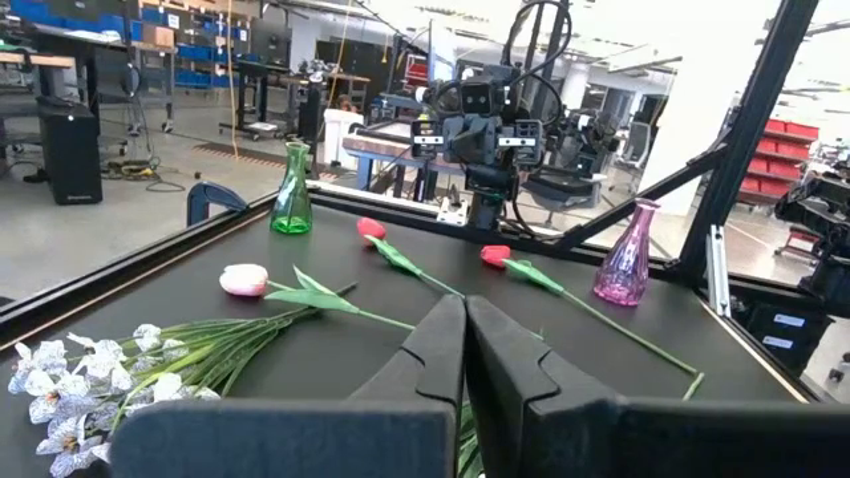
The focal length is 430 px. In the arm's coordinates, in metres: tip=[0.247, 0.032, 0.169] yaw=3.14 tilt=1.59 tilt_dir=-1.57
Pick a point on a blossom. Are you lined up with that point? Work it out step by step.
Blossom: pixel (45, 360)
Going straight down, the gripper lands: below the picture
Gap right in the picture ~ -0.239 m
Gap up in the picture ~ 0.140 m
Picture right, in the arm's axes = (cos(yaw), sin(yaw)) = (cos(3.14), sin(3.14)) = (-1.000, 0.002)
Picture up, in the arm's axes = (-sin(yaw), cos(yaw)) = (-0.002, -1.000)
Move = gap right * picture right + gap up * picture up = -0.239 * (-1.000, 0.002) + 0.140 * (-0.002, -1.000) = (0.239, -0.140) m
Target = tip + move = (0.247, 0.032) + (0.239, -0.140) = (0.486, -0.108) m
Distance to move = sqrt(0.239**2 + (-0.140)**2) = 0.277 m
Lined up (within 0.02 m)? 0.277 >= 0.02, so no
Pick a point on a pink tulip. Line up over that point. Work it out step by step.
Pink tulip: pixel (243, 279)
Going straight down, the gripper lands: below the picture
Gap right in the picture ~ -0.180 m
Gap up in the picture ~ 0.310 m
Picture right, in the arm's axes = (cos(yaw), sin(yaw)) = (cos(3.14), sin(3.14)) = (-1.000, 0.002)
Picture up, in the arm's axes = (-sin(yaw), cos(yaw)) = (-0.002, -1.000)
Move = gap right * picture right + gap up * picture up = -0.180 * (-1.000, 0.002) + 0.310 * (-0.002, -1.000) = (0.179, -0.310) m
Target = tip + move = (0.247, 0.032) + (0.179, -0.310) = (0.426, -0.278) m
Distance to move = sqrt(0.179**2 + (-0.310)**2) = 0.358 m
Lined up to begin with (within 0.02 m)? 0.358 >= 0.02, so no
